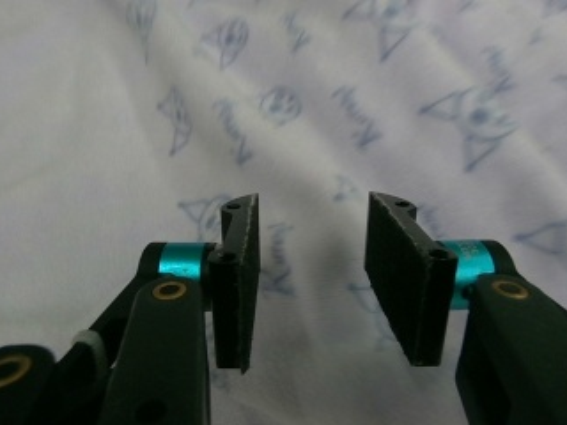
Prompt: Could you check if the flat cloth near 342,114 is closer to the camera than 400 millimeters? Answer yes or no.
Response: yes

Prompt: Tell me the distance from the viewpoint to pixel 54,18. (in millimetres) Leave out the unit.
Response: 204

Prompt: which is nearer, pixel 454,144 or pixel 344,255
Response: pixel 344,255

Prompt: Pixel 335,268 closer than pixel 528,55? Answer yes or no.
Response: yes

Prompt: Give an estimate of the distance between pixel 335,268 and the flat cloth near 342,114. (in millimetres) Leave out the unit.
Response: 75

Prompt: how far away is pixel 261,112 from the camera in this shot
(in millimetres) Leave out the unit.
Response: 175

